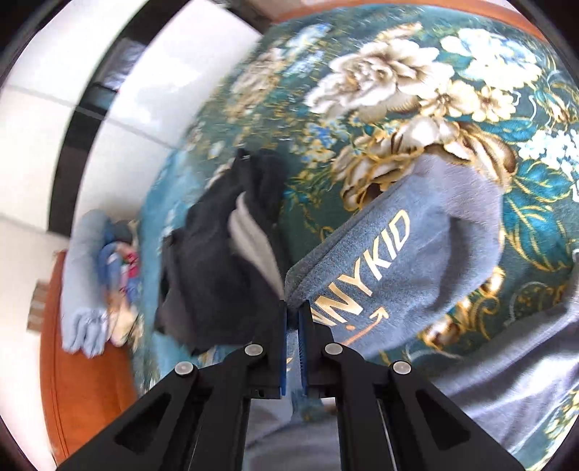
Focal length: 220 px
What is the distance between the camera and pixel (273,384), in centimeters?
That's 6.3 centimeters.
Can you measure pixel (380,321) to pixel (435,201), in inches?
Around 3.4 inches.
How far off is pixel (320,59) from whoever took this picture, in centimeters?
It's roughly 27.7 centimeters from the lens.
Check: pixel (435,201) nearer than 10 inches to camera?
Yes.
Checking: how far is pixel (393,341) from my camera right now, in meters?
0.133 meters or so.
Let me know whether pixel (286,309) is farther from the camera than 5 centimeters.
Yes.
